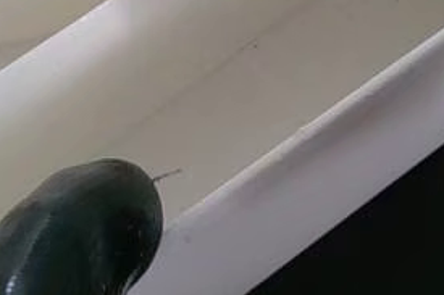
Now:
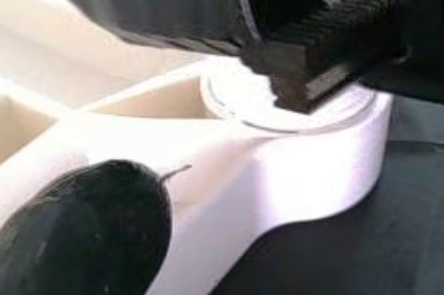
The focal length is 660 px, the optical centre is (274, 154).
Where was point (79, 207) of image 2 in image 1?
on the gripper
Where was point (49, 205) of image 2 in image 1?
on the gripper
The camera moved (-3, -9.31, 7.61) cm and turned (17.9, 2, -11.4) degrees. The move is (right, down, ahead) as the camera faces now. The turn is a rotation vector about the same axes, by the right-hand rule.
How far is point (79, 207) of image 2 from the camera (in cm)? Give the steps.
Match in image 1: it moves with the camera, so can't triangulate
Estimated depth ≈ 7.9 cm
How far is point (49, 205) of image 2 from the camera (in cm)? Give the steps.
Match in image 1: it moves with the camera, so can't triangulate
Estimated depth ≈ 7.7 cm
